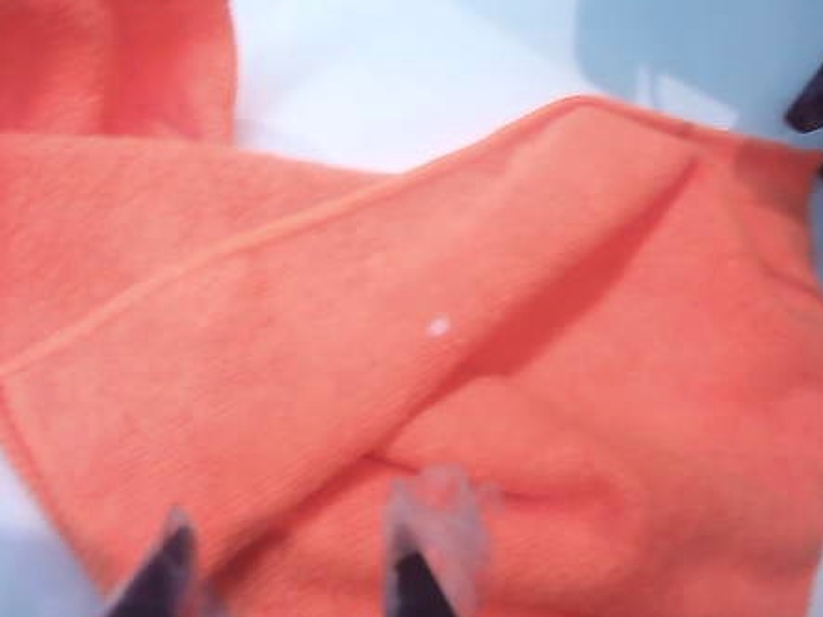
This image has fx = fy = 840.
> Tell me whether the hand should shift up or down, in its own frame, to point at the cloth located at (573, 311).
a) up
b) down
b
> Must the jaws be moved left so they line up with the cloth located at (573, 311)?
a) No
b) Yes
a
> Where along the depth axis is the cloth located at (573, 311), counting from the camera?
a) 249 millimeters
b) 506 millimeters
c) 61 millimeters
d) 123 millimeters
a
